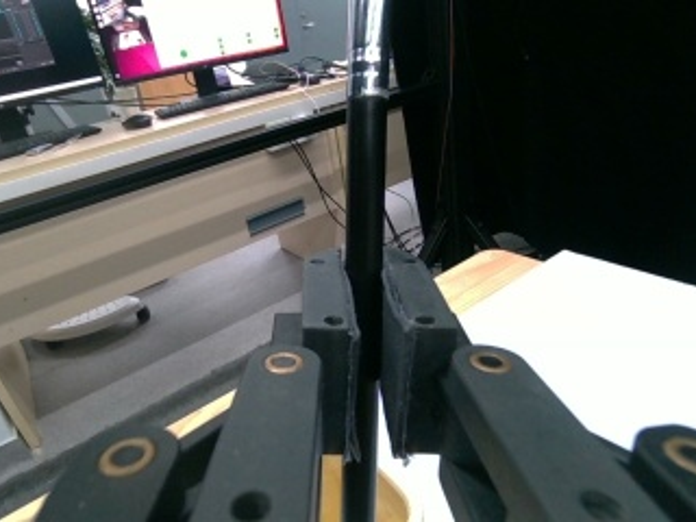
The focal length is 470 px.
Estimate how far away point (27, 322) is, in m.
1.246
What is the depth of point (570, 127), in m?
1.301
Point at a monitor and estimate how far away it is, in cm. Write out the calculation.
Location: (166, 38)
Opposite edges: (105, 47), (288, 47)
Size in pixels = 288 - 105 = 183 px
True size ~ 60.5 cm
Distance from the camera = focal length * true size / size in pixels = 470 * 60.5 / 183 = 155.4 cm
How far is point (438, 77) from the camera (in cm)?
130.2
